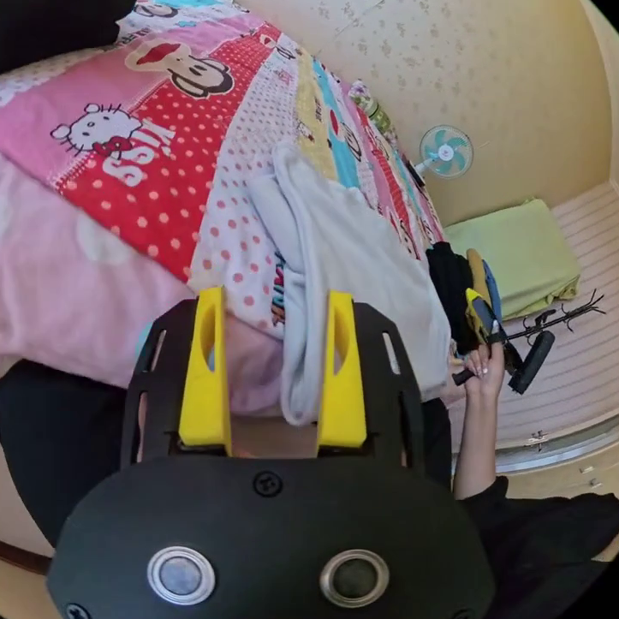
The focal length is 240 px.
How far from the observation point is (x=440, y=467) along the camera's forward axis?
50.7cm

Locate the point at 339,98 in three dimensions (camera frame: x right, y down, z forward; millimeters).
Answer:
(198, -1118, 993)

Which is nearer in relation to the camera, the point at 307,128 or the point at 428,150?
the point at 307,128

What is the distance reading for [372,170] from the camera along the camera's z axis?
78.6 cm

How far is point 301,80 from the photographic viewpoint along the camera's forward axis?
1.977 feet

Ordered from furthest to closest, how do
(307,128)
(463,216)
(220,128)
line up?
(463,216) → (307,128) → (220,128)

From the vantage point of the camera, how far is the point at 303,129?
0.45m

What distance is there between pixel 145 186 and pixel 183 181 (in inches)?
1.67

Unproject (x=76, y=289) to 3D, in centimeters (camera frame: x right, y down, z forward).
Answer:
(-16.1, -1.1, 11.7)

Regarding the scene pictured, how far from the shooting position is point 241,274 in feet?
0.70

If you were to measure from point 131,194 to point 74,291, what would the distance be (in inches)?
3.62

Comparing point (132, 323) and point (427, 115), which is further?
point (427, 115)

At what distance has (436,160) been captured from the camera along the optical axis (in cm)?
153.4

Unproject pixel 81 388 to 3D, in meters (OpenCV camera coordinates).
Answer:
(-0.178, 0.067, 0.132)

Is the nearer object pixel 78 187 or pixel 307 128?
pixel 78 187

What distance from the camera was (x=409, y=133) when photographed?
61.41 inches

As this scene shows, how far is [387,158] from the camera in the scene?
3.811ft

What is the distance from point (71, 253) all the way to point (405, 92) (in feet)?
7.00

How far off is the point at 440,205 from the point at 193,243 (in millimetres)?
2768

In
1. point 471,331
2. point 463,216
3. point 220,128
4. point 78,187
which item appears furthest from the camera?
point 463,216

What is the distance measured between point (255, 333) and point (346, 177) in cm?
49.6

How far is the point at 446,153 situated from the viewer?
57.27 inches

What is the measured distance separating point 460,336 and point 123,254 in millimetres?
1047
